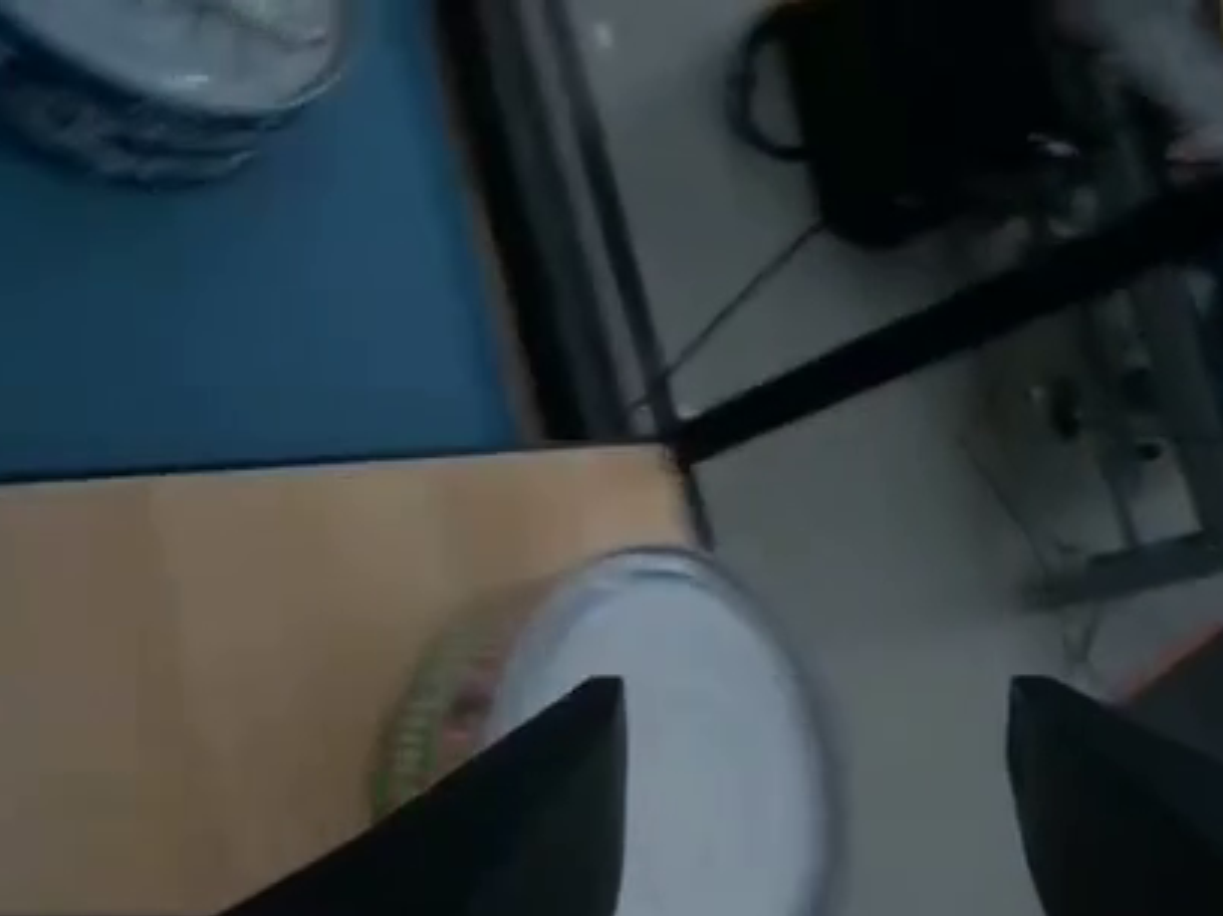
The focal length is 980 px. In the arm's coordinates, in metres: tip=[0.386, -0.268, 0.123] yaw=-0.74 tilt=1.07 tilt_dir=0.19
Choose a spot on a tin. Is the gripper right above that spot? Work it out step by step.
Tin: at (652, 751)
Going straight down, the gripper lands at: (285, 835)
Error right in the image: about 0.023 m
Error up in the image: about 0.009 m
Image right, in the arm's axes = (cos(yaw), sin(yaw)) = (cos(-0.74), sin(-0.74)) = (0.738, -0.674)
Image up, in the arm's axes = (-sin(yaw), cos(yaw)) = (0.674, 0.738)
Move = error right * image right + error up * image up = 0.023 * (0.738, -0.674) + 0.009 * (0.674, 0.738) = (0.023, -0.009) m
Goal = tip + move = (0.386, -0.268) + (0.023, -0.009) = (0.409, -0.277) m
Length of the move = sqrt(0.023^2 + (-0.009)^2) = 0.025 m
Lined up (within 0.02 m)? 0.025 >= 0.02, so no
